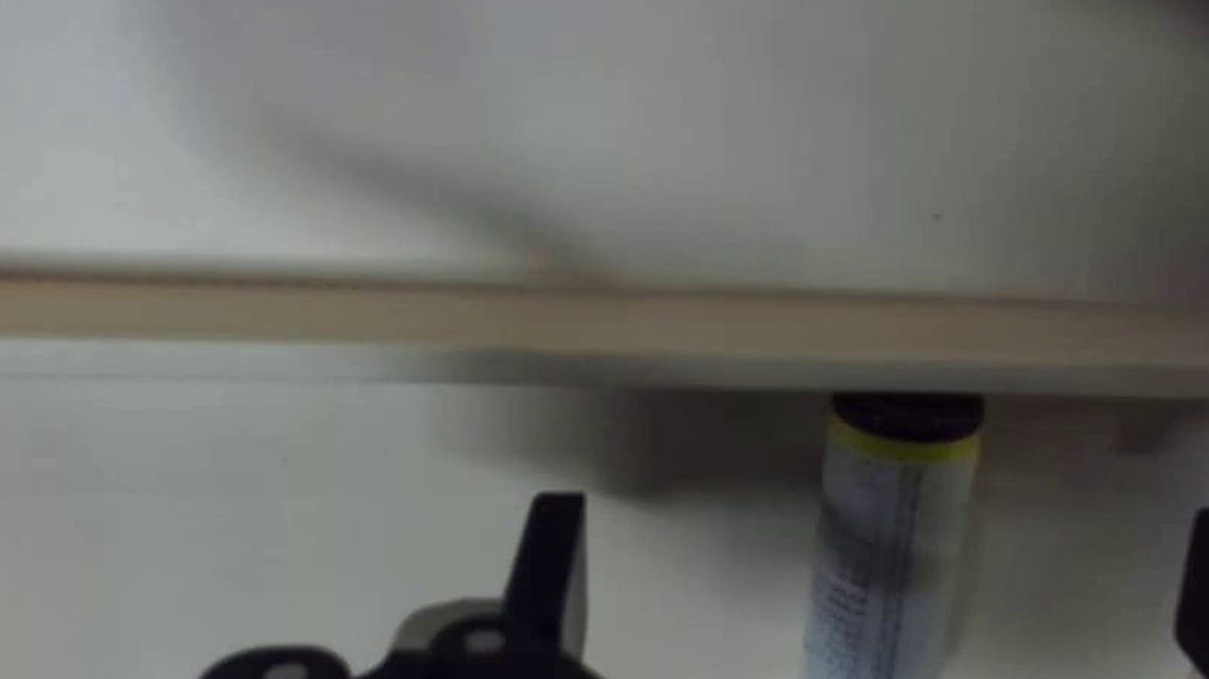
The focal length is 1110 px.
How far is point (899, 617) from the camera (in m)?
0.179
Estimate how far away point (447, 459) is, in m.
0.179
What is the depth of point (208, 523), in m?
0.178
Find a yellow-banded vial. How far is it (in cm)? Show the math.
Location: (884, 584)
Opposite edges: (812, 584), (961, 601)
Size in pixels = sqrt((961 - 812)^2 + (601 - 584)^2) = 150 px
Physical size ≈ 2.4 cm
Depth = focal length * physical size / size in pixels = 1110 * 2.4 / 150 = 17.8 cm
